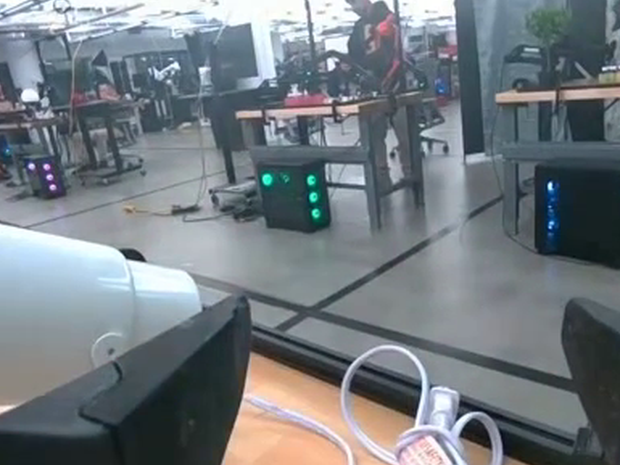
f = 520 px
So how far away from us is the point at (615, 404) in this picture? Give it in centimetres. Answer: around 8.3 cm
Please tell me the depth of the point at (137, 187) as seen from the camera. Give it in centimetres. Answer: around 544.3 cm
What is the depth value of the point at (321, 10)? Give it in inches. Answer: around 161.9 in
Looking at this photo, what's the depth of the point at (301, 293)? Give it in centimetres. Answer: around 274.0 cm
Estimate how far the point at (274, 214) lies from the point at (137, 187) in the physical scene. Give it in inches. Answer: around 78.8 in
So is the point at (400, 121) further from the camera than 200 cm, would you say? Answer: yes
